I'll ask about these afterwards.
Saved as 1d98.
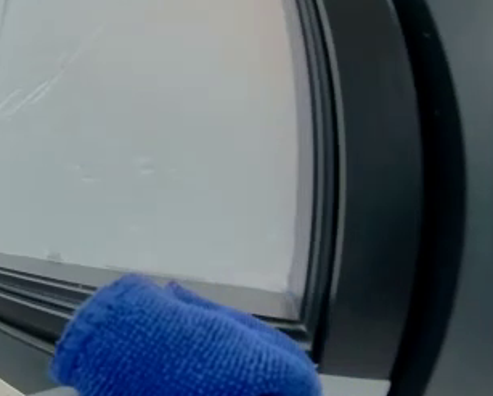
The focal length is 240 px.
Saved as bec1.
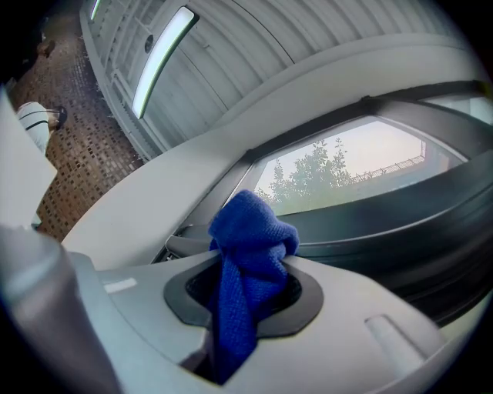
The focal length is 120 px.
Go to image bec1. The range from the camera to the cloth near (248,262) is 78 millimeters.
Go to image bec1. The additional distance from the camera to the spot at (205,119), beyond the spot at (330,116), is 585 millimeters.
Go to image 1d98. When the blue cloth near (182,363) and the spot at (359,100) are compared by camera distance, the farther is the spot at (359,100).
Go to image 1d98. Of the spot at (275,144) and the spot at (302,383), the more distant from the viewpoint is the spot at (275,144).
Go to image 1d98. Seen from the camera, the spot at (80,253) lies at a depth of 189 millimeters.
